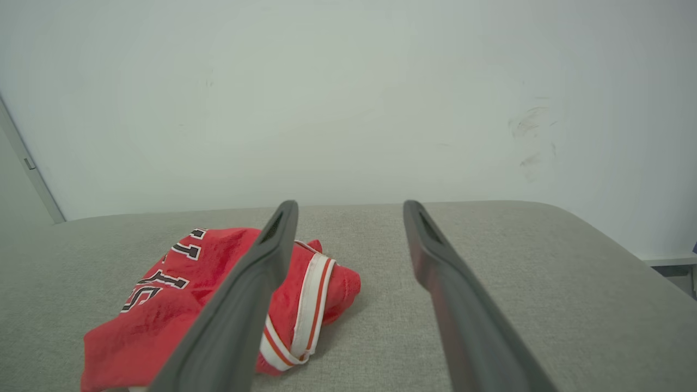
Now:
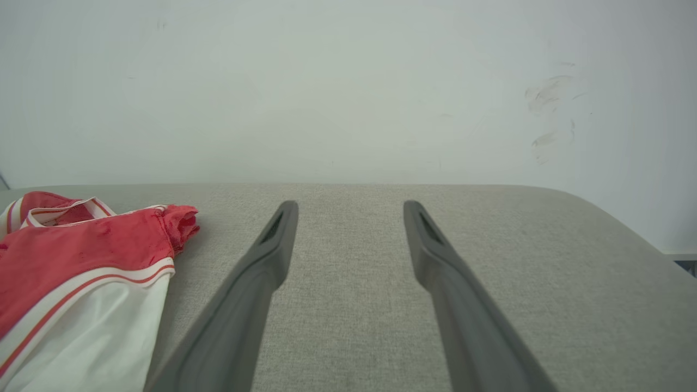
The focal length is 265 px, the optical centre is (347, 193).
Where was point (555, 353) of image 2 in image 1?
[519, 312]
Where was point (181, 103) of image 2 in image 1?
[222, 143]
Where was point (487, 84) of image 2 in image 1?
[475, 118]
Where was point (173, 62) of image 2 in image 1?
[217, 111]
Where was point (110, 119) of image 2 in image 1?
[161, 158]
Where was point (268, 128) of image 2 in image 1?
[294, 161]
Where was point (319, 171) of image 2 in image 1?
[337, 195]
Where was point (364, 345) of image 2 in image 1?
[383, 309]
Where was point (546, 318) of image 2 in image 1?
[515, 291]
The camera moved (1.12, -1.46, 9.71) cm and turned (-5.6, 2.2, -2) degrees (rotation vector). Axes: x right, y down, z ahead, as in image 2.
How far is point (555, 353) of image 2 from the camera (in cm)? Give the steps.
Match in image 1: (519, 312)
Lens distortion: too large to triangulate
Depth by eye ≈ 18.0 cm
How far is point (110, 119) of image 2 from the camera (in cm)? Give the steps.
Match in image 1: (161, 158)
Lens distortion: too large to triangulate
Depth by eye ≈ 58.3 cm
